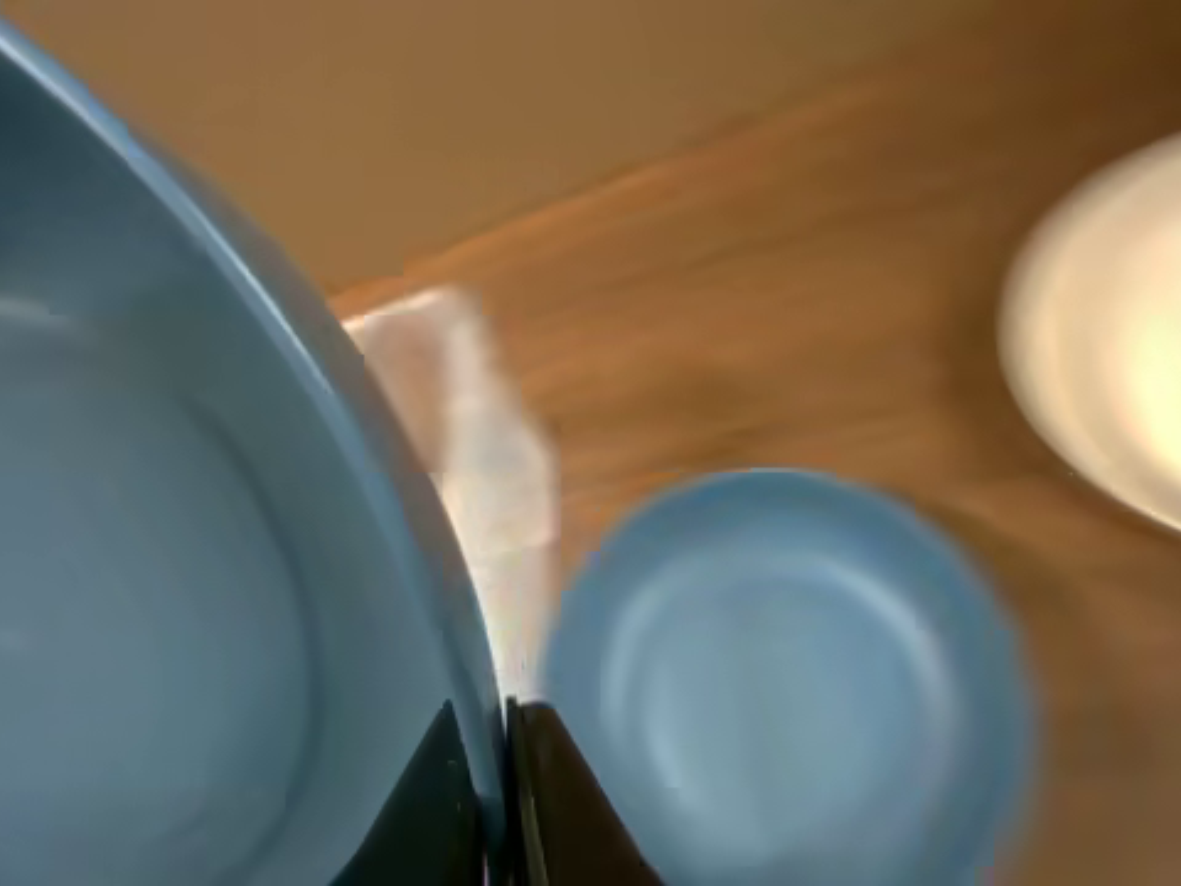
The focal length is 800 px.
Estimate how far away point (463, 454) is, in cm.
50.4
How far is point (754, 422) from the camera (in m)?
0.437
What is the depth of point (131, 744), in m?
0.129
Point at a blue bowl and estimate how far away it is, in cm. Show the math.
Location: (786, 692)
Opposite edges: (547, 678), (1024, 678)
Apparent span = 1024 − 547 = 477 px
Real span ≈ 20.1 cm
Depth = focal length × real span / apparent span = 800 × 20.1 / 477 = 33.7 cm
